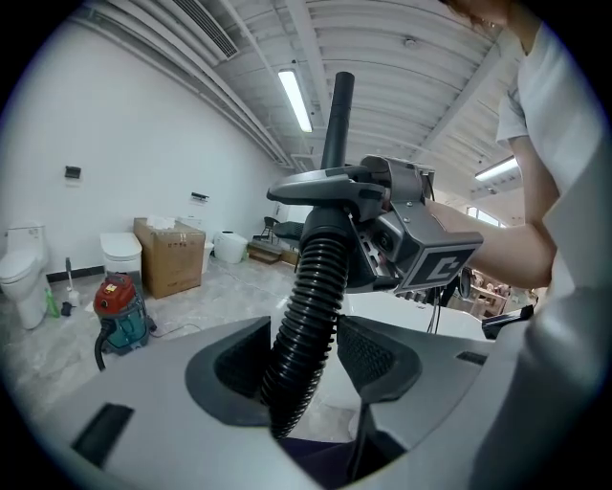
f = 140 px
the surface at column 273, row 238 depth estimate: 4.24 m
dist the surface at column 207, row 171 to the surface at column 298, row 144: 2.13 m
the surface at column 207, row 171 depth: 1.91 m
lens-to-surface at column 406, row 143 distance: 1.72 m
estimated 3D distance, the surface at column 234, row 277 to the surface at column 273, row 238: 2.36 m
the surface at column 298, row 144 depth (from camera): 2.97 m
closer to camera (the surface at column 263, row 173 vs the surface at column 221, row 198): the surface at column 221, row 198
